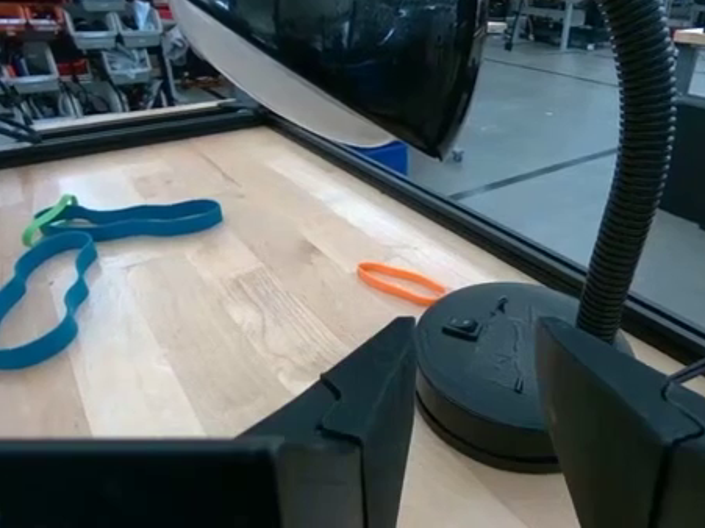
Question: How far do I need to slide sideways to line up with the black lamp at <344, 41>?
Answer: Left by 35 mm.

Question: Question for the scene: gripper goes 130 mm ahead in its facing direction — is the black lamp at <344, 41> still beyond it?
Answer: No.

Question: How far vertically does the black lamp at <344, 41> sit from the gripper's forward line, in the gripper's own frame?
Answer: Up by 61 mm.

